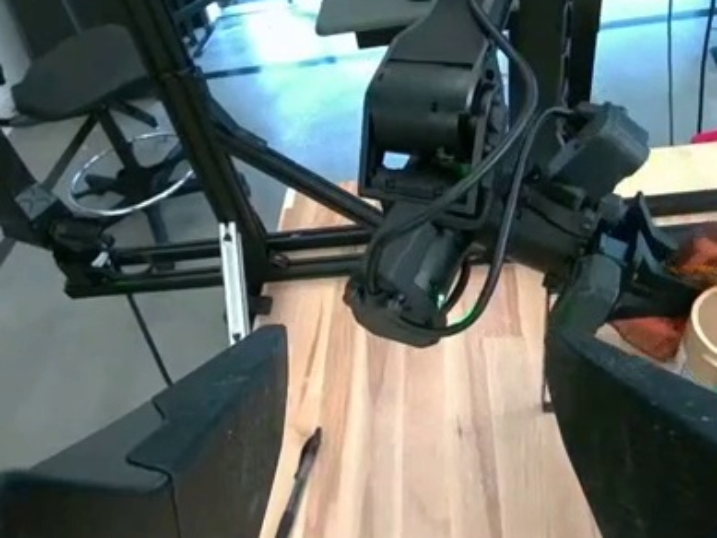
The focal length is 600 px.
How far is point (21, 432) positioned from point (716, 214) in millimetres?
1718

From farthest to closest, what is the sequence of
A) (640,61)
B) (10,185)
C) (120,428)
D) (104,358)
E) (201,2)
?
(201,2), (640,61), (104,358), (10,185), (120,428)

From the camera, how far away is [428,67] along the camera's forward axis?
329mm

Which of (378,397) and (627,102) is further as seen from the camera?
(627,102)

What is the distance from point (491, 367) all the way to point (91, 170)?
7.321ft

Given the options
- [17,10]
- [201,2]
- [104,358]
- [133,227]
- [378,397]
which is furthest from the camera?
[201,2]

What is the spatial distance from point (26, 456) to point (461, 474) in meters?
1.435

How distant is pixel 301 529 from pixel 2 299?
1902mm

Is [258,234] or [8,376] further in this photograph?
[8,376]

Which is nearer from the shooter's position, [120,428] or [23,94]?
[120,428]

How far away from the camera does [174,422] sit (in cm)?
6.8

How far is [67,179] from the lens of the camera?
2.626 meters

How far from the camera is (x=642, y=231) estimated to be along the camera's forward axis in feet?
1.224

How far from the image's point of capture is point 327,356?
68.3cm

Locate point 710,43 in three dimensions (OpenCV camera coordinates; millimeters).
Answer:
(1462, -938, 2400)

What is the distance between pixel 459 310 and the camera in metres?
0.690

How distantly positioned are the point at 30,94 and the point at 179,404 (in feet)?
6.749

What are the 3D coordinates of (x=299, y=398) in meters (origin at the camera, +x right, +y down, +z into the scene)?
(-0.064, 0.141, 0.651)

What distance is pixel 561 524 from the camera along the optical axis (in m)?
0.513

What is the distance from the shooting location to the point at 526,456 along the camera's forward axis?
1.837 ft

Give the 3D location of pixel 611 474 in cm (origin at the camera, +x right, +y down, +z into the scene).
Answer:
(3.5, 2.8, 8.3)

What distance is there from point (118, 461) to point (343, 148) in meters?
2.428

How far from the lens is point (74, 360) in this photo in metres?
1.780
